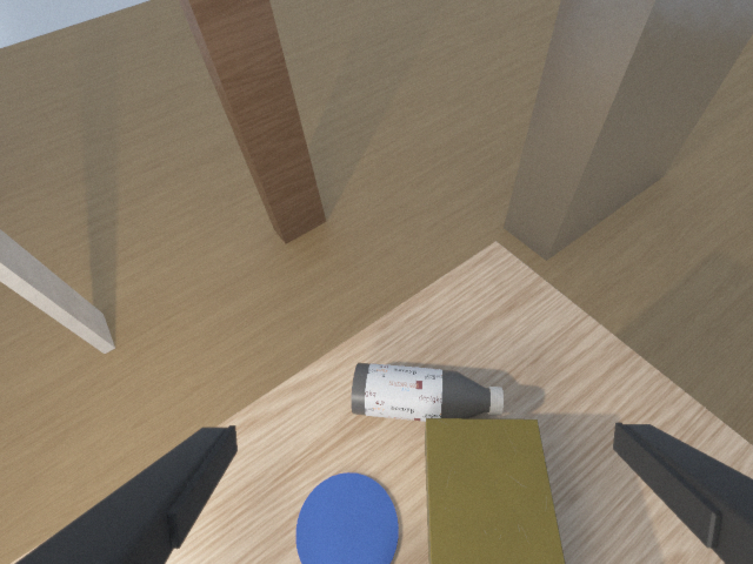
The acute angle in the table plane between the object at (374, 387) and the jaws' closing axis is 7 degrees.
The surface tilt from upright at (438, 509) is 90 degrees.
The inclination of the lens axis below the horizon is 54 degrees.
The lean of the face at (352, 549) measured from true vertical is 90 degrees.
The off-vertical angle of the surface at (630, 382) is 90 degrees.
